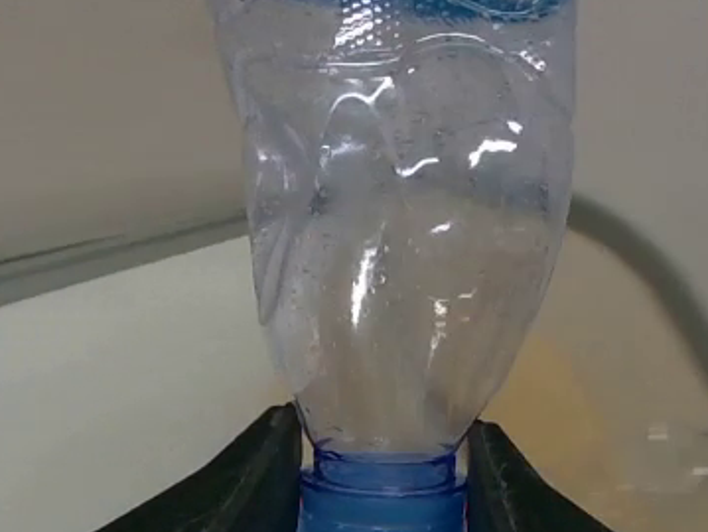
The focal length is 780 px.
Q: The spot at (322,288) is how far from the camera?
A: 5.3 in
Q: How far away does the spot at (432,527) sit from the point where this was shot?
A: 5.0 in
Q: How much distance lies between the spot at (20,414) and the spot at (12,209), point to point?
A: 6.4 in
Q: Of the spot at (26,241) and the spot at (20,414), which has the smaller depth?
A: The spot at (20,414)
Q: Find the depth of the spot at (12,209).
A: 24.6 in
